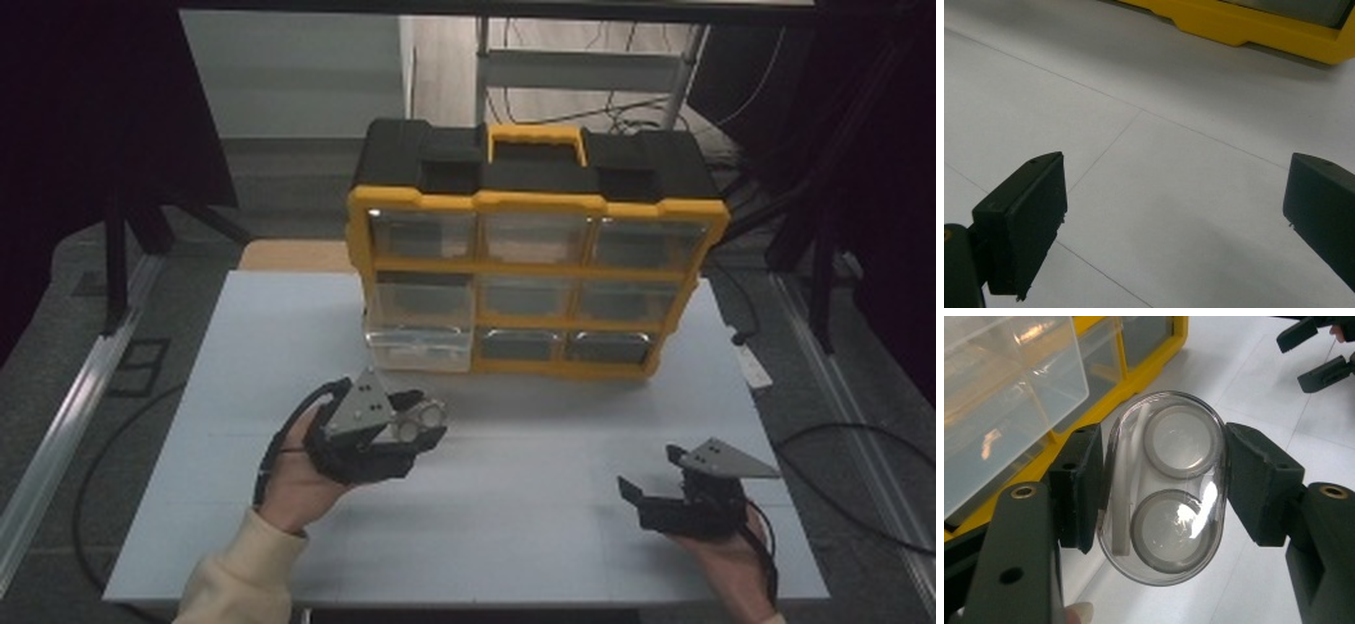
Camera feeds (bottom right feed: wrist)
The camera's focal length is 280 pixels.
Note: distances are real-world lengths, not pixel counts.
Point <1229, 415> and point <1041, 424> are 231 millimetres apart.
Seen from the camera, point <1041, 424> lies at a depth of 160 millimetres.
Seen from the camera, point <1209, 338> lies at a depth of 436 millimetres.
Point <1229, 415> sits 327 millimetres from the camera.
Comparing how far point <1325, 413> and point <1174, 474> are from the camera, the nearer is point <1174, 474>.
